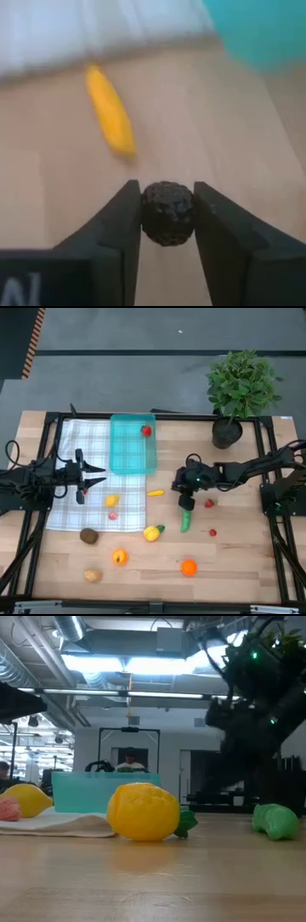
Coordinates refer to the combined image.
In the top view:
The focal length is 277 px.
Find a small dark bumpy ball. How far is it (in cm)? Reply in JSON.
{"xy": [167, 212], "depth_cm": 9.7}
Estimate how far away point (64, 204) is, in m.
0.154
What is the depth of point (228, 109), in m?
0.171
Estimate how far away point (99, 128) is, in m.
0.170
